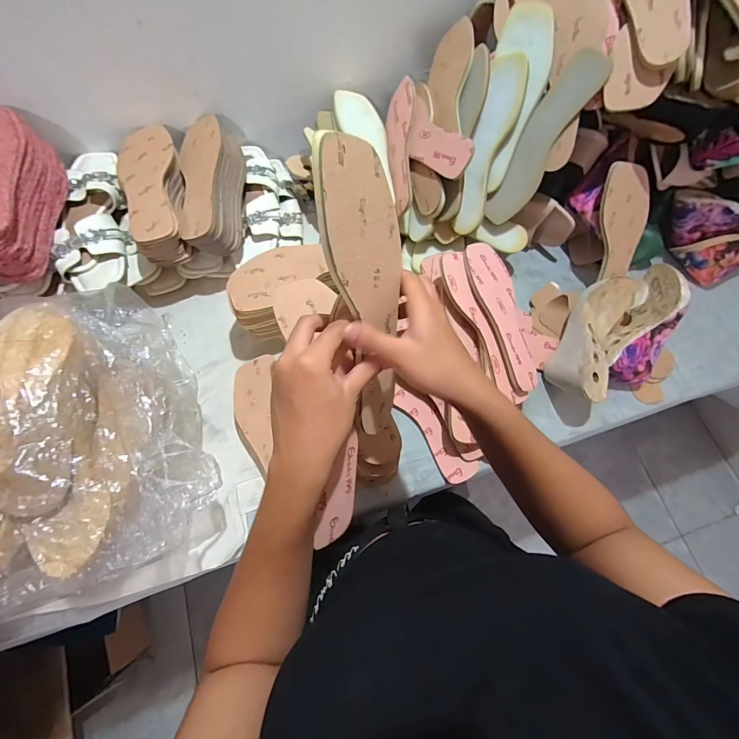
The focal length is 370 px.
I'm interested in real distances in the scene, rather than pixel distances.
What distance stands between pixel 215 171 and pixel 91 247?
0.218 metres

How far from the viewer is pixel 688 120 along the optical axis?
51.0cm

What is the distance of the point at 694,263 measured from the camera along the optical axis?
66.5 cm

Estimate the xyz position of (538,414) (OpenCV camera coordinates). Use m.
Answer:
(0.275, 0.073, 0.595)

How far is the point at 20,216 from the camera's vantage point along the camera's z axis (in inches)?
19.17

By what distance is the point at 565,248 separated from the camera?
0.717 metres

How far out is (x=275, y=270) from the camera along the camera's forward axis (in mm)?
529

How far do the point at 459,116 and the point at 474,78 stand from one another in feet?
0.185

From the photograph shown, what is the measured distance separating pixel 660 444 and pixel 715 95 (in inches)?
47.82

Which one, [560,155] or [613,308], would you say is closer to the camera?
[560,155]

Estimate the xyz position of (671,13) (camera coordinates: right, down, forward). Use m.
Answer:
(0.384, -0.453, 0.465)

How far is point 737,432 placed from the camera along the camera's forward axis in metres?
1.326

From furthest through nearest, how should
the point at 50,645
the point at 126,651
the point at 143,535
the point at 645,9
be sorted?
the point at 126,651 > the point at 50,645 > the point at 645,9 > the point at 143,535

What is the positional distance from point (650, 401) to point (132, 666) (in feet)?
4.662

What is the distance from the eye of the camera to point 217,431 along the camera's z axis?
1.850 ft

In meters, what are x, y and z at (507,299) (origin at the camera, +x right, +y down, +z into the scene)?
(0.207, -0.106, 0.550)

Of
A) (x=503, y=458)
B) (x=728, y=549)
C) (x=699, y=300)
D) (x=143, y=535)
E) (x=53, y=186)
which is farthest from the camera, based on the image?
(x=728, y=549)

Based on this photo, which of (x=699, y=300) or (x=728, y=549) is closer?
(x=699, y=300)

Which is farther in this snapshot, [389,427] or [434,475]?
[434,475]

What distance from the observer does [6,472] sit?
0.326 metres

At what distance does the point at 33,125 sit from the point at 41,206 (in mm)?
161

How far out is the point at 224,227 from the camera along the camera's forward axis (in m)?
0.563

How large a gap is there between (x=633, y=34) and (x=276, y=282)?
23.12 inches
